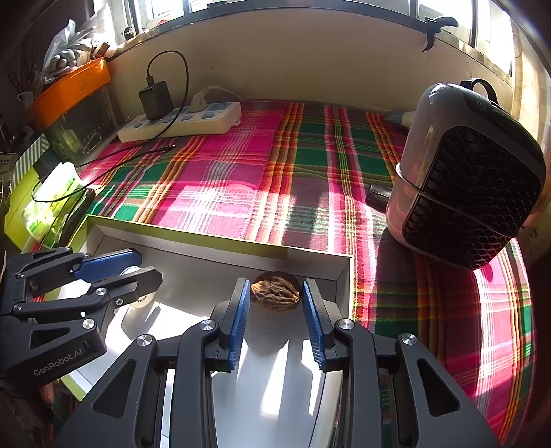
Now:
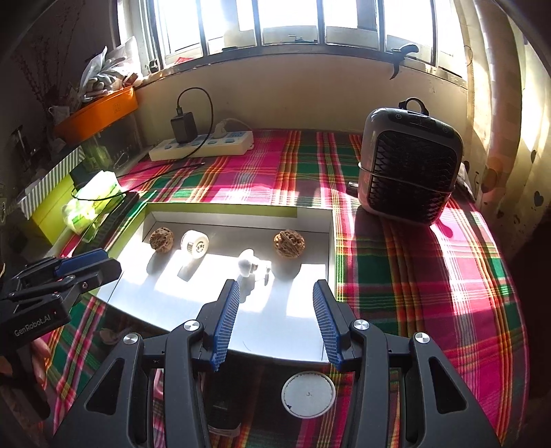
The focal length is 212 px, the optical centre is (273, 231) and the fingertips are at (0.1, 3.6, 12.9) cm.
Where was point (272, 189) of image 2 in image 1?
[256, 191]
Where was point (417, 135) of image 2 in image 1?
[500, 142]
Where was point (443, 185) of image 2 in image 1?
[513, 227]
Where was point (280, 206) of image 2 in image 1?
[264, 241]
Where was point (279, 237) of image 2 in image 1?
[259, 287]
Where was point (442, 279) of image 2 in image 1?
[475, 349]
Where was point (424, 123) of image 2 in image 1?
[510, 126]
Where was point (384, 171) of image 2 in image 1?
[440, 193]
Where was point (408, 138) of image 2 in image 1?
[486, 145]
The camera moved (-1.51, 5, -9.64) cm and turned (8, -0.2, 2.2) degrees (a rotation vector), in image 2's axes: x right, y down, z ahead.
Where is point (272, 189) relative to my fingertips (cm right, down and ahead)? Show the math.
Match in image 1: (256, 191)
Lens distortion: small
Corrected for the turn = (256, 191) rotated by (-8, 0.2, -2.2) degrees = (256, 222)
Parallax in y = 222 - 189 = 33 px
Pixels from centre = 222 - 231 = -9 px
Depth = (focal length * move down - pixels from centre * move ahead) / parallax = (212 * 5 - (-9) * (-9.64)) / 33 = (1060 - 86.76) / 33 = 973.24 / 33 = 29.5 cm
Right of the camera = (x - centre x) * depth / focal length = (272 - 273) * 29.5 / 212 = -0.1 cm
Down from the camera = (y - centre y) * depth / focal length = (189 - 231) * 29.5 / 212 = -5.8 cm
Offset = (right, down, depth) - fingertips = (-0.1, -5.8, 29.5) - (0.1, 3.6, 12.9) = (-0.2, -9.4, 16.6) cm
Would the fingertips close on that exact spot? no
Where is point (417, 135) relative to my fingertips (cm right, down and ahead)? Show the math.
Match in image 1: (500, 142)
Lens distortion: too large to triangulate
Depth ~ 15.5 cm
Right of the camera ~ 14.0 cm
Down from the camera ~ -9.3 cm
Offset = (right, down, depth) - fingertips = (14.0, -9.3, 15.5) - (0.1, 3.6, 12.9) = (13.9, -12.9, 2.6) cm
Would the fingertips close on that exact spot? no
